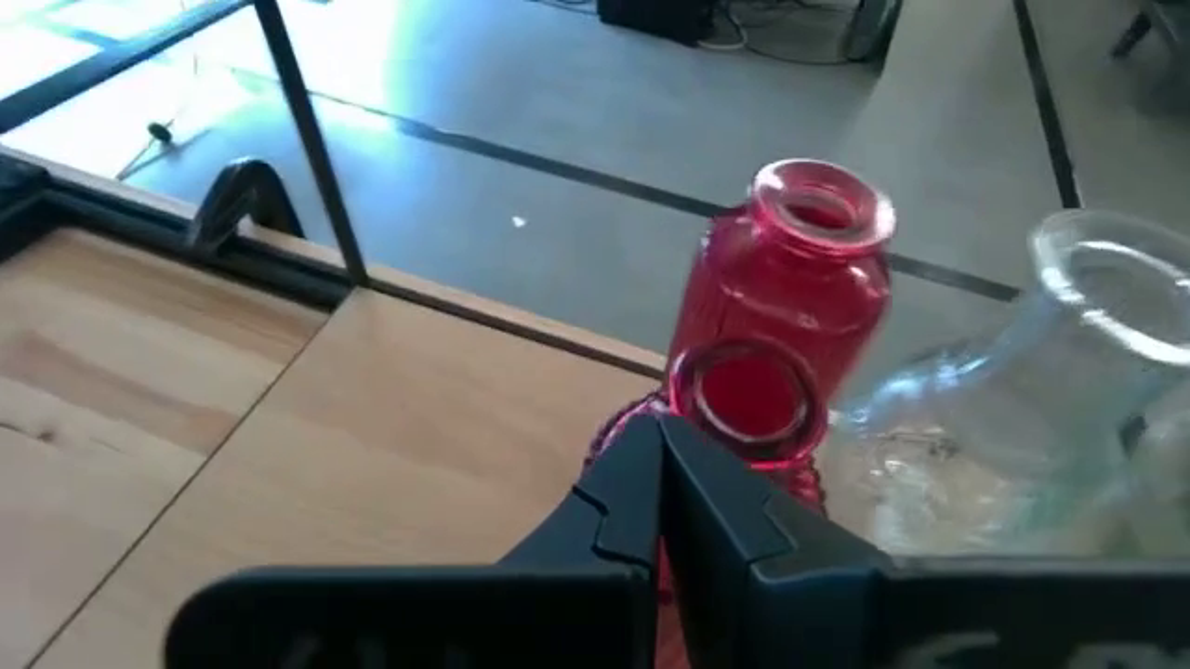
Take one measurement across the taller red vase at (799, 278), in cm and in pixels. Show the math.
Real size ≈ 4.8 cm
Edge pixels: (700, 251), (885, 301)
Size in pixels = sqrt((885 - 700)^2 + (301 - 251)^2) = 192 px
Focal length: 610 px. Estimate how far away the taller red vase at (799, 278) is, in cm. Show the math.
Depth = focal length * real size / size in pixels = 610 * 4.8 / 192 = 15.2 cm
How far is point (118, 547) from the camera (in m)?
0.25
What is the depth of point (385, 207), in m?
1.72
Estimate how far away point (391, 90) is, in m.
2.12
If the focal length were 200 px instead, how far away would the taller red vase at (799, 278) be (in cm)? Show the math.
Depth = focal length * real size / size in pixels = 200 * 4.8 / 192 = 5.0 cm
